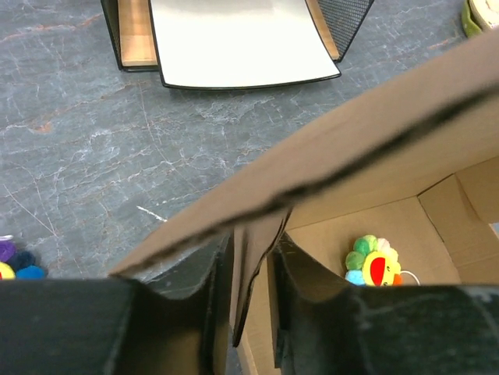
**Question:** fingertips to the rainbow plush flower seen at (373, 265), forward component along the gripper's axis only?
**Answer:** About 5 cm along the axis.

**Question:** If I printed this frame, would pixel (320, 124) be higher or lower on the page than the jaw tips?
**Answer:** In the frame, pixel (320, 124) appears higher than the jaw tips.

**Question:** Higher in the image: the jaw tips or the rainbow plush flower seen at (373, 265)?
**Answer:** The jaw tips are higher in the image.

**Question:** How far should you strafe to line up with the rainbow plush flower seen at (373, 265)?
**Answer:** Just about 12 cm right.

